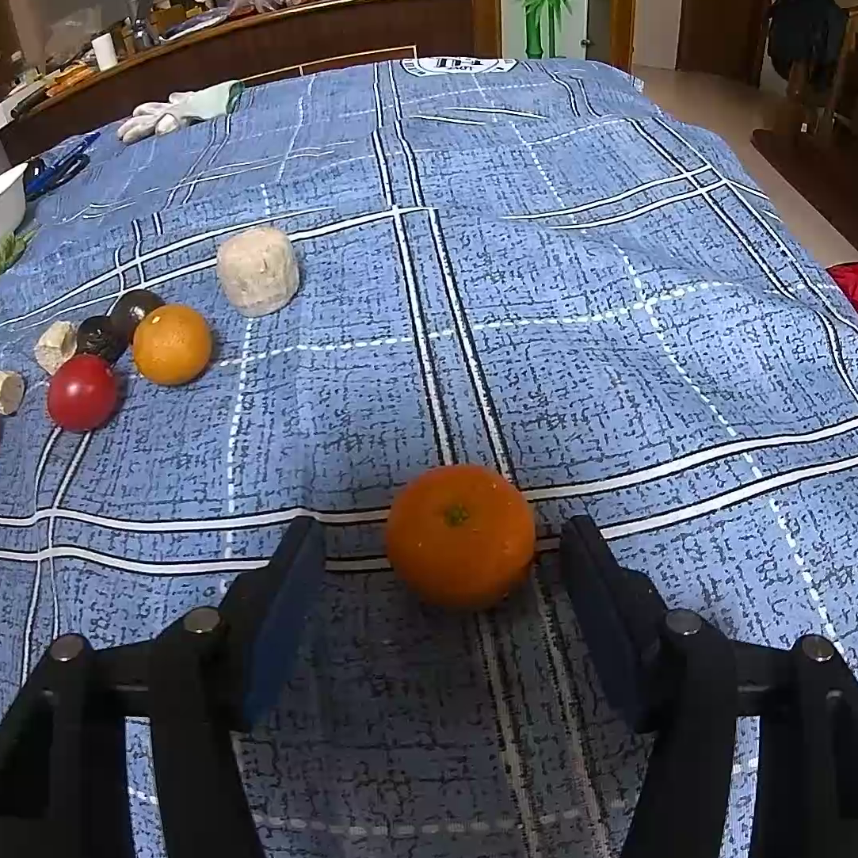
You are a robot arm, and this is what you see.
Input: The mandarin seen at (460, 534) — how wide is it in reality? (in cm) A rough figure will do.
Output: About 3 cm, judging by the image.
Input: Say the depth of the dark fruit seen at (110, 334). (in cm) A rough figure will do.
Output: Estimated at 18 cm.
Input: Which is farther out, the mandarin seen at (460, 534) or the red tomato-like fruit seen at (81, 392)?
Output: The red tomato-like fruit, I'd say.
